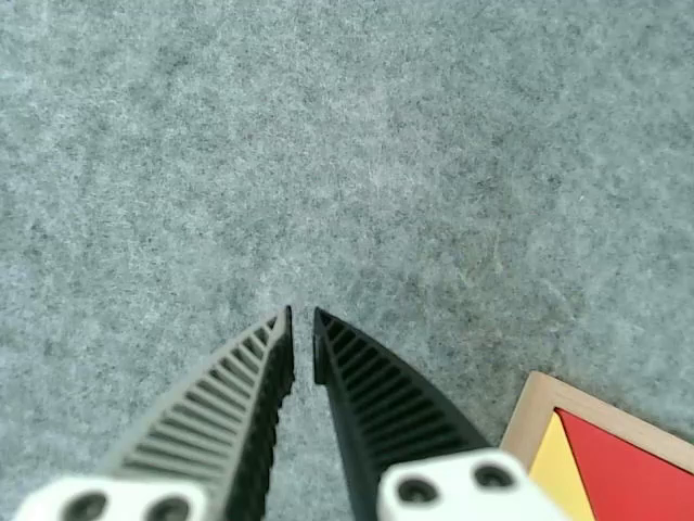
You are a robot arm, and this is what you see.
> Depth to point (175, 167), please. Give it in centimetres. Number only.
17.6
> What's the depth of point (260, 361) in this frame (centimetres)? Number only.
11.1
> Is point (191, 497) in excess of 3 cm from the lens?
yes
> How far apart, point to point, are point (175, 167) and point (54, 309) (centimetres)? Number only.
6.3
> What depth does the camera see point (657, 220) at (centimetres)? Number only.
19.9
> What's farther from the viewpoint: point (439, 414) or point (189, 484)?
point (439, 414)
> quick q: point (54, 309) under 30 cm from the cam?
yes
